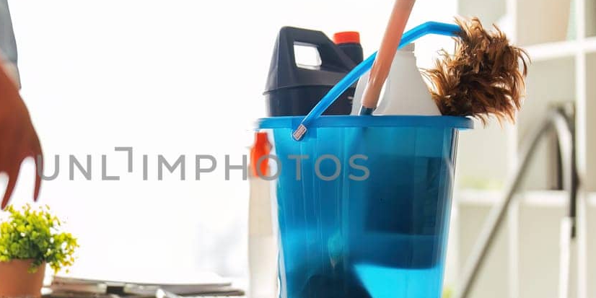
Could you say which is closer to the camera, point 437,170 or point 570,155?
point 437,170

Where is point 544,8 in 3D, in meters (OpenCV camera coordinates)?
(0.63, -0.36, 2.90)

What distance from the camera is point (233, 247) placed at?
123 inches

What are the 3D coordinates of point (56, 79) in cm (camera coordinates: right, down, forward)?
(-63, -18, 282)

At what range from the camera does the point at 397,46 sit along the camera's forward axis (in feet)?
4.26

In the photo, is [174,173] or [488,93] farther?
[174,173]

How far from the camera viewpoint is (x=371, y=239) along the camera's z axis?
1300mm

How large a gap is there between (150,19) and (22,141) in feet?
7.30

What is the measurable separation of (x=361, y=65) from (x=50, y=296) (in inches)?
27.1

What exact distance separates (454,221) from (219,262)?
0.70m

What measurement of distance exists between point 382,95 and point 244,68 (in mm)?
1808

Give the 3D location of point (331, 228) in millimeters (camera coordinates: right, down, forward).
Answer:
(39, 94, 1303)

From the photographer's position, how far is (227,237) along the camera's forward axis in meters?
3.10

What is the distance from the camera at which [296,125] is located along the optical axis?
1.33 m

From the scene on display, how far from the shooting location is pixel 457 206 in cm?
322

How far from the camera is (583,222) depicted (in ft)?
8.73

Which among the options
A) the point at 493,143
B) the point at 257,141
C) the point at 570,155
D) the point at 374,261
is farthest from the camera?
the point at 493,143

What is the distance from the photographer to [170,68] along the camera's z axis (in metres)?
3.02

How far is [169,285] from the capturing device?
1.72 meters

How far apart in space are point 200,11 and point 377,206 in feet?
6.15

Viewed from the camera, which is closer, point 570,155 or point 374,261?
point 374,261

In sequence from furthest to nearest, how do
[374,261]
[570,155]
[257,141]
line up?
[570,155] > [374,261] > [257,141]

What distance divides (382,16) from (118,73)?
2.91 ft
